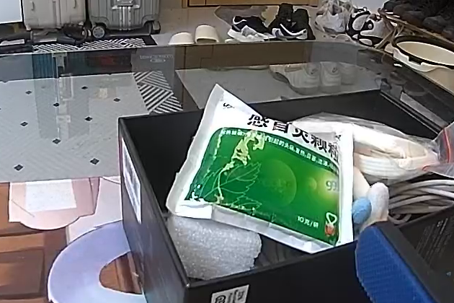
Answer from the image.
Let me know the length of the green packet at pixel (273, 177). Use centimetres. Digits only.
7.6

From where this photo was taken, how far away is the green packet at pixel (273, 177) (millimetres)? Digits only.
180

